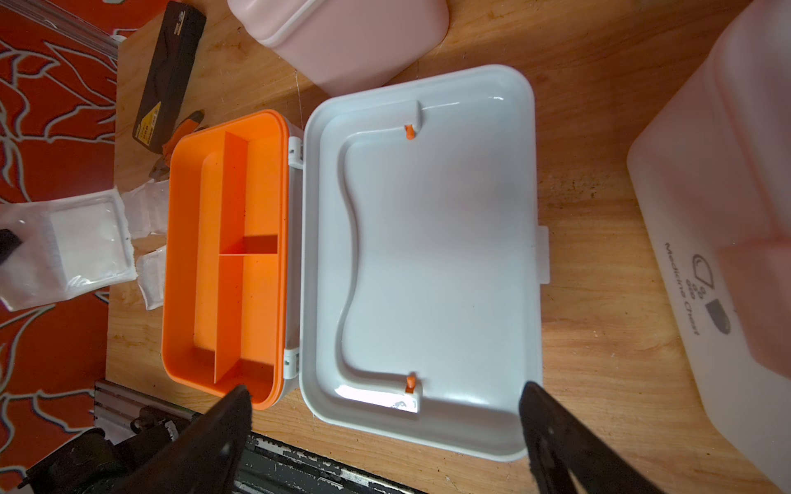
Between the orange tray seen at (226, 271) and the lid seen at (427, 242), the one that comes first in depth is the lid.
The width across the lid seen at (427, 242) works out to 16.6cm.
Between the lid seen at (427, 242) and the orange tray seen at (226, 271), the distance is 18.1cm.
